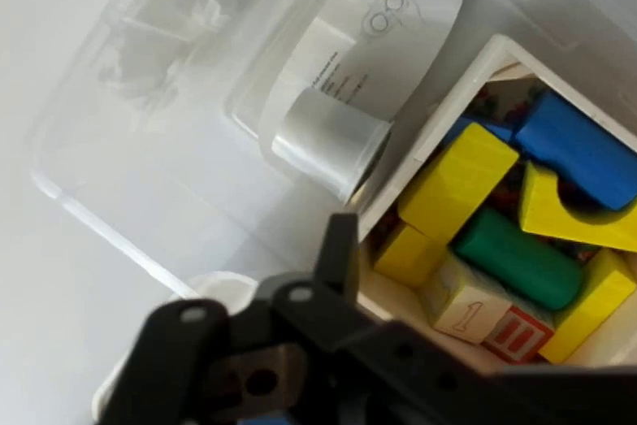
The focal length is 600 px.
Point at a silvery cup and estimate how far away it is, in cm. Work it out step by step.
Position in the image: (331, 136)
Edges: (285, 114), (371, 164)
Size in the image = √((371 - 285)² + (164 - 114)²) = 99 px
True size ≈ 4.7 cm
Distance = focal length · true size / size in the image = 600 · 4.7 / 99 = 28.5 cm
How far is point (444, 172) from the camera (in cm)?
28.7
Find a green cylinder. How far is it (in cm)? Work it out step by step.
Position in the image: (517, 258)
Edges: (467, 227), (577, 299)
Size in the image = √((577 - 467)² + (299 - 227)²) = 131 px
True size ≈ 6.6 cm
Distance = focal length · true size / size in the image = 600 · 6.6 / 131 = 30.2 cm
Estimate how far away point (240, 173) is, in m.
0.332
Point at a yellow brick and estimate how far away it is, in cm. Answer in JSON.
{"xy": [457, 181], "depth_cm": 28.8}
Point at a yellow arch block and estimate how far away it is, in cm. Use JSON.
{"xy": [551, 205], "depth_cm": 28.4}
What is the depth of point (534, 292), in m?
0.300
